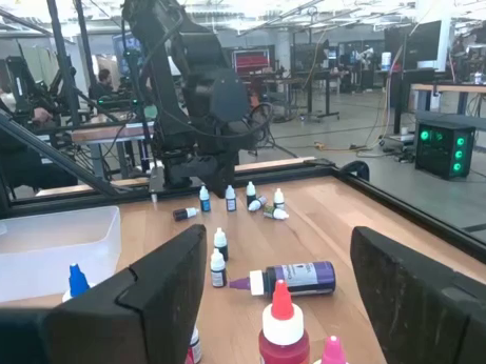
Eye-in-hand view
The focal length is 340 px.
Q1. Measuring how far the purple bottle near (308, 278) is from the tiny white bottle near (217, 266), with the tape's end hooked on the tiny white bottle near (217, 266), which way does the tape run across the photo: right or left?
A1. right

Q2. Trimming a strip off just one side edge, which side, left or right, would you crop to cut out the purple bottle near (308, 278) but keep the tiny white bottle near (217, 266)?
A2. right

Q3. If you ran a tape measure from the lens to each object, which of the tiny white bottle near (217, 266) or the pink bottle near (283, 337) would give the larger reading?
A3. the tiny white bottle

